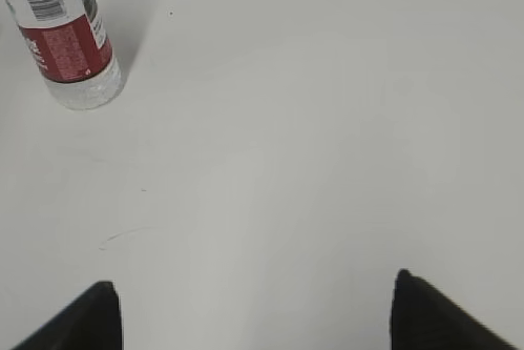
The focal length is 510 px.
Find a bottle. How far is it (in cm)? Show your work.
Pixel: (64, 40)
Edge pixels: (28, 47), (98, 15)
Apparent span = √((98 − 28)² + (47 − 15)²) = 77 px
True span ≈ 5.7 cm
Distance from the camera = focal length × true span / apparent span = 510 × 5.7 / 77 = 37.8 cm
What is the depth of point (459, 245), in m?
0.362
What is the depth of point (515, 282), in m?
0.344
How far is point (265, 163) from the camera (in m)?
0.409
